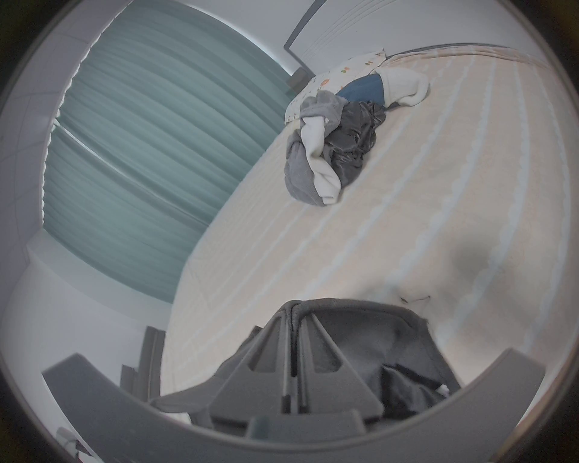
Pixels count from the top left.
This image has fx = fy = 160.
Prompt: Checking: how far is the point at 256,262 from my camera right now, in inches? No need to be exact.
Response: About 15 in from the camera.

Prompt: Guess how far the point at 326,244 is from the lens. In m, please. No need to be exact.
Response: 0.25 m or so.

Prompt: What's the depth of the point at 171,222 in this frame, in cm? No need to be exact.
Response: I'd say 144 cm.

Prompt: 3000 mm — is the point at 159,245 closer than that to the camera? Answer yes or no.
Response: Yes.

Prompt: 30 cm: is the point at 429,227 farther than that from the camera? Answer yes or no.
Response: No.

